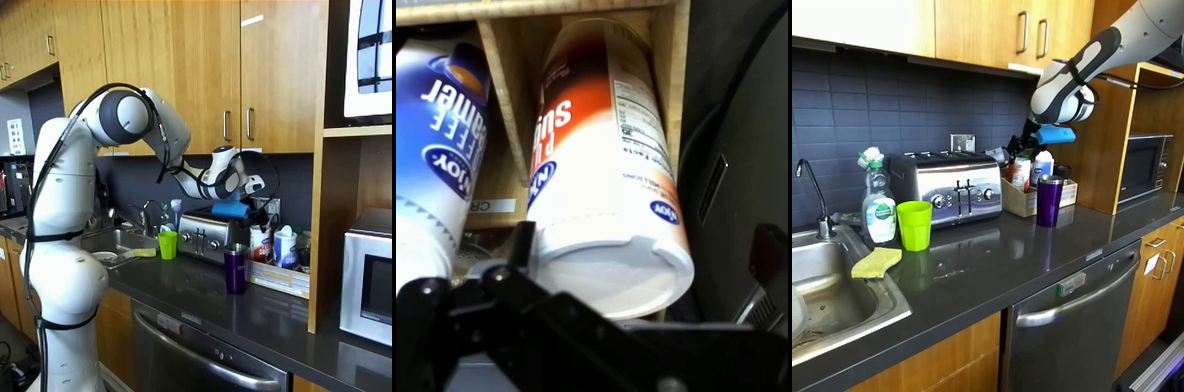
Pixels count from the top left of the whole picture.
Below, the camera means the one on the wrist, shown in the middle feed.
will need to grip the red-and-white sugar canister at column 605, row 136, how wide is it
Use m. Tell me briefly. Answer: 0.068 meters wide.
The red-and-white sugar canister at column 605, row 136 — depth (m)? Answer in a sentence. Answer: It's 0.184 meters away.
